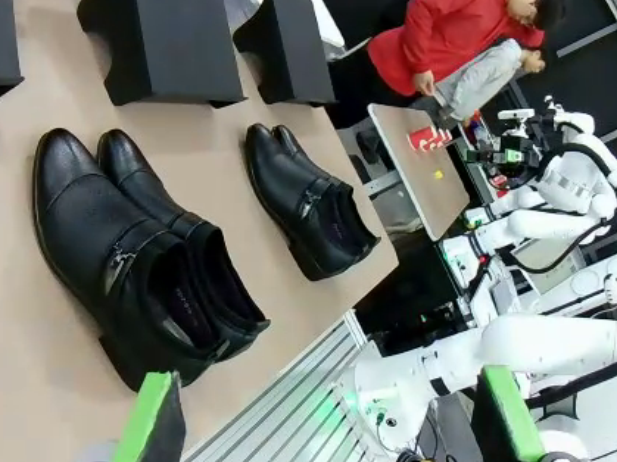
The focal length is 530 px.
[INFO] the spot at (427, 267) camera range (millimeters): 2134
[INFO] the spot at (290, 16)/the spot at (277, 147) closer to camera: spot at (277, 147)
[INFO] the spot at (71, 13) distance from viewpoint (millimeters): 604
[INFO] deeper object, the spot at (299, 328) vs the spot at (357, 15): spot at (357, 15)
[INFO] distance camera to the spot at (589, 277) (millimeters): 3075
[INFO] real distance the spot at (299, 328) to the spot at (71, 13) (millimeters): 533
